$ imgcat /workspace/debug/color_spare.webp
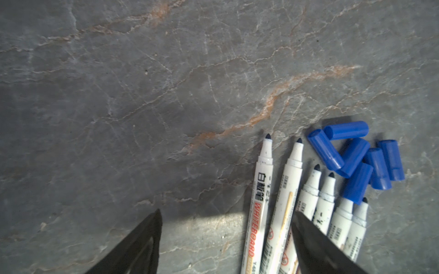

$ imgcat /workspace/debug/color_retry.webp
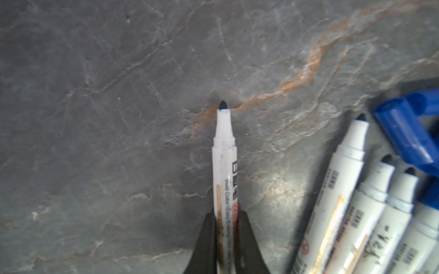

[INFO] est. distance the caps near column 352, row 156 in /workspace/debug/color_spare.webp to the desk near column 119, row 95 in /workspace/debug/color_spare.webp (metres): 0.198
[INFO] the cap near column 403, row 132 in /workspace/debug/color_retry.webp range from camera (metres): 0.081
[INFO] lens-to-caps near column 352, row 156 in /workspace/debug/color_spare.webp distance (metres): 0.135
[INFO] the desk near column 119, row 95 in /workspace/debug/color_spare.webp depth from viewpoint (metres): 0.118
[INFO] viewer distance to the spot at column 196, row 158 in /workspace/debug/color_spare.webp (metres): 0.127
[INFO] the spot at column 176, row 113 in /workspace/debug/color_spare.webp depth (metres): 0.124
